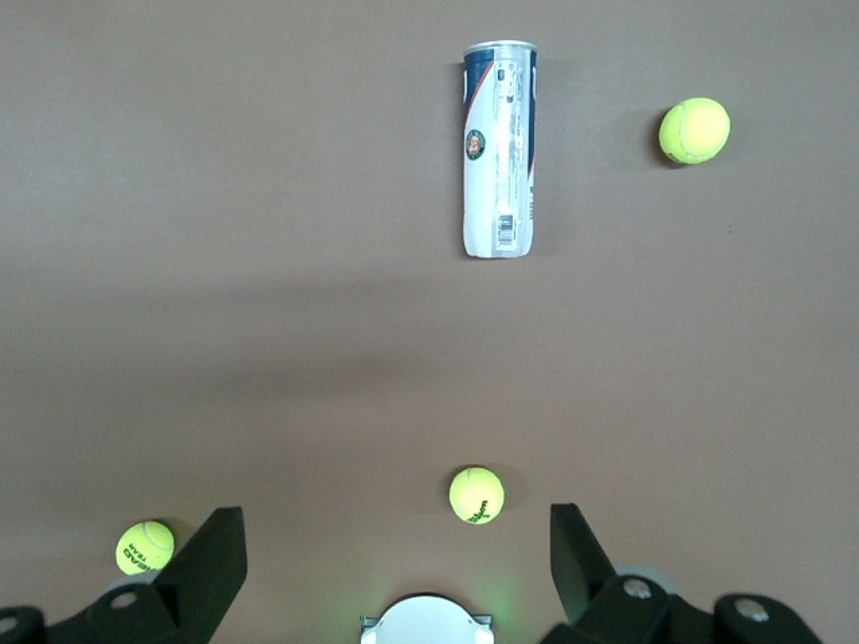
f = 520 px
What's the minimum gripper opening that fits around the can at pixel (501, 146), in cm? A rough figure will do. I'd estimate 7 cm.
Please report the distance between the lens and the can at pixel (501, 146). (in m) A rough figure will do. About 0.53 m.
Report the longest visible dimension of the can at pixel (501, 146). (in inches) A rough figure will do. close to 8 in
